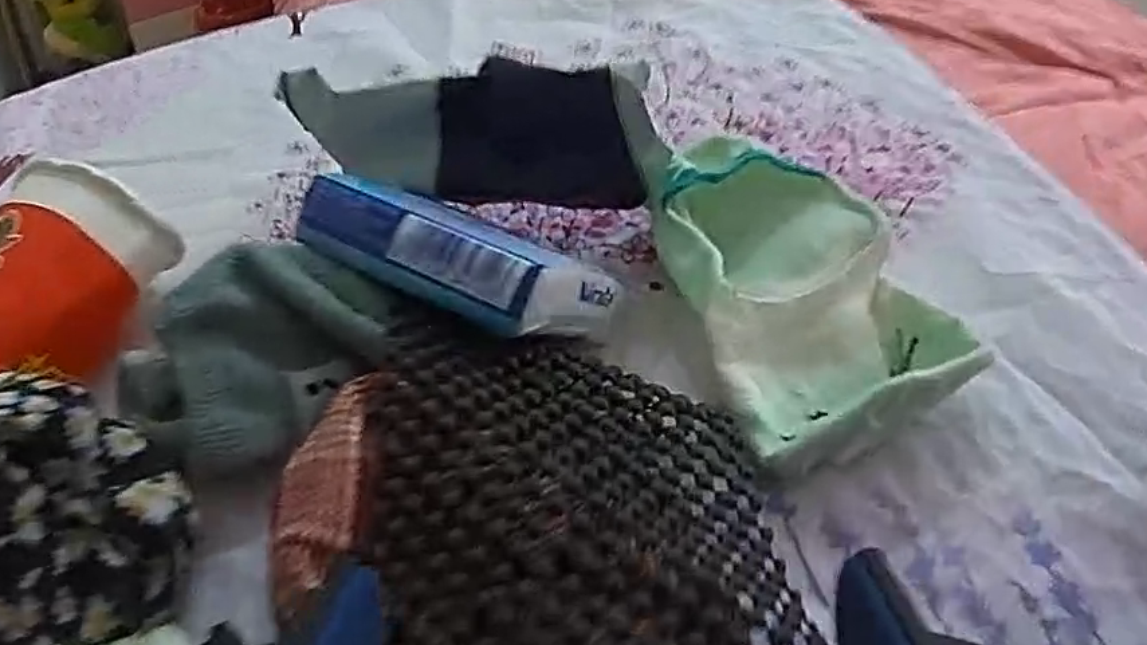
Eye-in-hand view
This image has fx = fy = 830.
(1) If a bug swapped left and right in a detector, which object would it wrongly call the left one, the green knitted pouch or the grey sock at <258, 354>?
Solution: The green knitted pouch
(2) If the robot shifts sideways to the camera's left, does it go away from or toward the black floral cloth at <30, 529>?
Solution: Toward
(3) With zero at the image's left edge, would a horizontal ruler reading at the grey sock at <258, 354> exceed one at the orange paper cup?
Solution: Yes
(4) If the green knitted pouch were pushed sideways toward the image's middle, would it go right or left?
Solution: Left
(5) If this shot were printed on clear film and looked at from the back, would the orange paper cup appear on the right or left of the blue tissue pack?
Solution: Right
